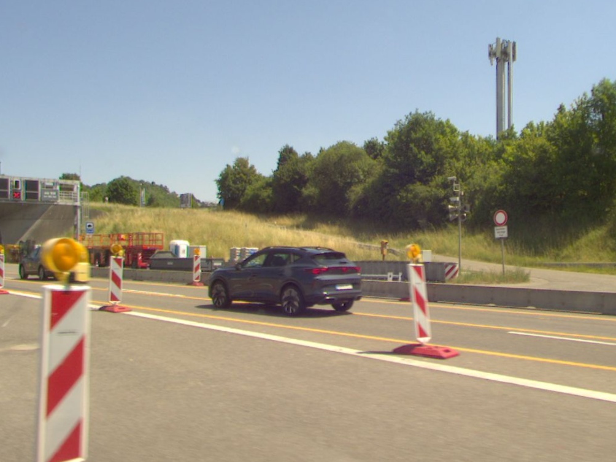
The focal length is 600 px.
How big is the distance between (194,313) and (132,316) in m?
1.30

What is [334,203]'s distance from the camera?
7270 centimetres

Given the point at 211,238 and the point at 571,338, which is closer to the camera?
the point at 571,338

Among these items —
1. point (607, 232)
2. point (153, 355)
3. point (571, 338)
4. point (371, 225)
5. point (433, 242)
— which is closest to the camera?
point (153, 355)

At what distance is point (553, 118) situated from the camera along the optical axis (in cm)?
4731

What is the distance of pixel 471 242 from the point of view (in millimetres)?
46548

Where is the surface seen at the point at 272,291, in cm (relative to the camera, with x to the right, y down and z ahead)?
(-78, 134, 1407)

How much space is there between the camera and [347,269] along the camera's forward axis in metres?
12.9

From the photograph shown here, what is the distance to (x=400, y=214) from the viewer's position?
5699 centimetres

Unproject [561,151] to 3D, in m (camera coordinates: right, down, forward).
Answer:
(18.88, -5.65, 43.18)

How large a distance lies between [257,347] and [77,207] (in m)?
70.3

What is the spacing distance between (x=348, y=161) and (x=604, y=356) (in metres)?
63.1

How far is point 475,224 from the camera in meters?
50.0

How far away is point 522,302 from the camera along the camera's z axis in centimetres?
1576

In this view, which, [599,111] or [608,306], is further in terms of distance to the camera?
[599,111]

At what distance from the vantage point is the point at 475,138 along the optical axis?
210ft

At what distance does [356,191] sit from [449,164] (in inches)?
484

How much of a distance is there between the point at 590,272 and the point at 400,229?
80.4 feet

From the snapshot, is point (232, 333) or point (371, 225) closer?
point (232, 333)

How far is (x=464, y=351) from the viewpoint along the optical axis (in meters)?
8.62

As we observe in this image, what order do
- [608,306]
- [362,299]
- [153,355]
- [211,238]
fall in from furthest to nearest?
[211,238], [608,306], [362,299], [153,355]

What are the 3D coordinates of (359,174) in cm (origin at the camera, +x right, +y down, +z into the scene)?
(611, -630, 6955)

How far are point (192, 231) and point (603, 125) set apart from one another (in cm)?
3948
